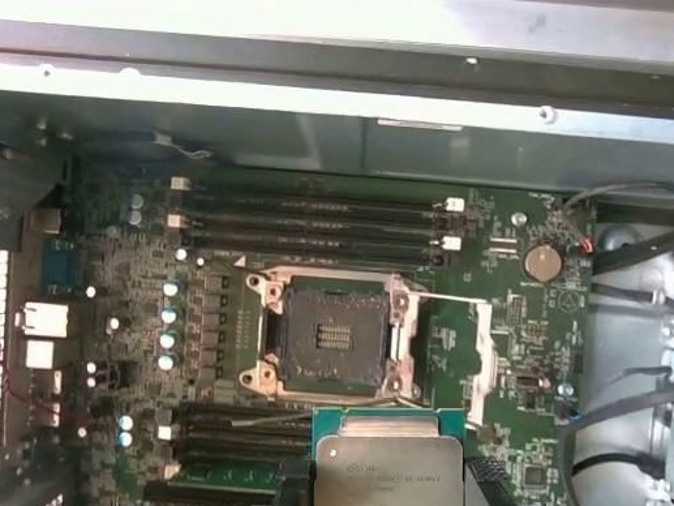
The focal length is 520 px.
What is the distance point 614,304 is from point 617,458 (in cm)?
9.1

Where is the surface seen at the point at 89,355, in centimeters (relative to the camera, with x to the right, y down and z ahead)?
(-14.3, 5.9, 29.9)

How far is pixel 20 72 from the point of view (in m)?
0.149

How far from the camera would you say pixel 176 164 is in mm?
300

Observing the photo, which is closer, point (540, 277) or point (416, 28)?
point (540, 277)

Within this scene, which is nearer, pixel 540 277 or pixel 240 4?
pixel 540 277

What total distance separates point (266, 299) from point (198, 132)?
97 millimetres

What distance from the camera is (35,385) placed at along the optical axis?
0.284m

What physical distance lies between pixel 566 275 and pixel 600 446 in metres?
0.109

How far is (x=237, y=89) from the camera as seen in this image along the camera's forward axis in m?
0.147

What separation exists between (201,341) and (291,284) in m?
0.060

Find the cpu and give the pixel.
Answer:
(385, 500)

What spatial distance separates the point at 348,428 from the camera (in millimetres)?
145

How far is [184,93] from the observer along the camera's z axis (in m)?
0.147

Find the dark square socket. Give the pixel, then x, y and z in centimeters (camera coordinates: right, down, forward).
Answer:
[330,338], at (-0.4, 4.9, 29.2)

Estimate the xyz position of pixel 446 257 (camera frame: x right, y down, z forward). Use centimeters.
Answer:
(6.1, 0.3, 28.6)

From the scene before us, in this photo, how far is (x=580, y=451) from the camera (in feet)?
0.986

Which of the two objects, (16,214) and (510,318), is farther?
(510,318)

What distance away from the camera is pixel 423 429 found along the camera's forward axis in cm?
14.5
